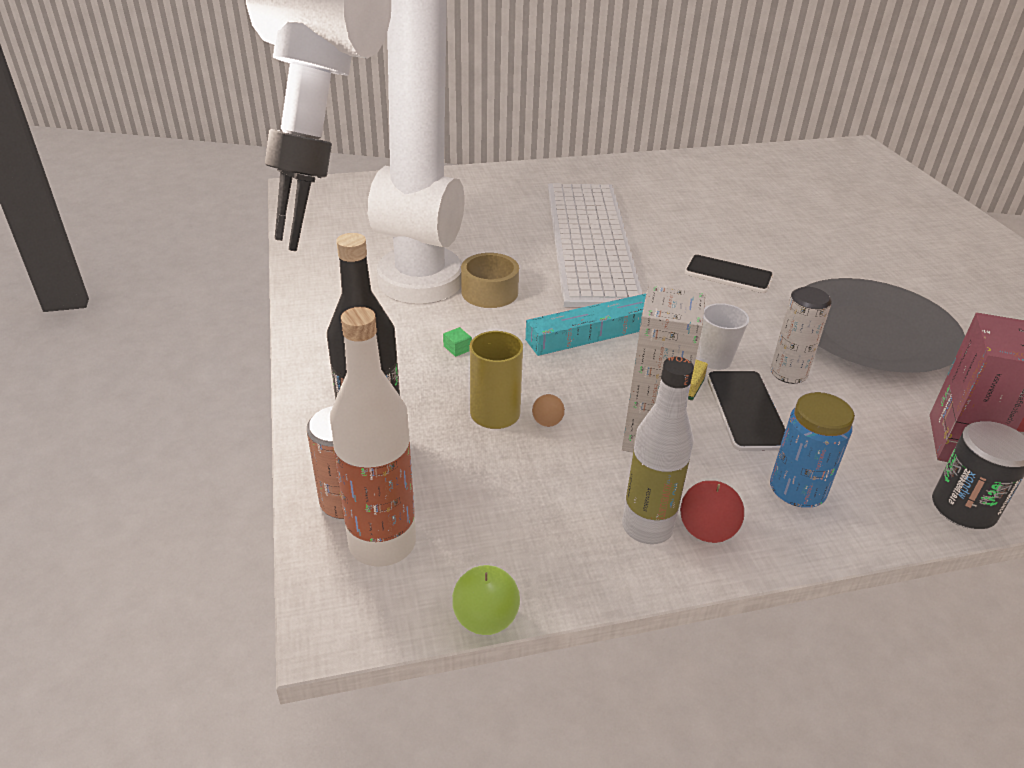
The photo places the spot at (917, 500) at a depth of nine hundred eighty-eight millimetres.
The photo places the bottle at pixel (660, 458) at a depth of eight hundred forty-one millimetres.
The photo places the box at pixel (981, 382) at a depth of nine hundred sixty-two millimetres.
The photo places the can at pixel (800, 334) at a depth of one thousand one hundred six millimetres.
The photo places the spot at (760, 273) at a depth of one thousand three hundred eighty-six millimetres.
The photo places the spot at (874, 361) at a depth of one thousand one hundred ninety-five millimetres.
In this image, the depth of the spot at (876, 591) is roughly one thousand nine hundred ninety-three millimetres.
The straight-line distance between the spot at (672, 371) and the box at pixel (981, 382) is four hundred thirty-two millimetres.
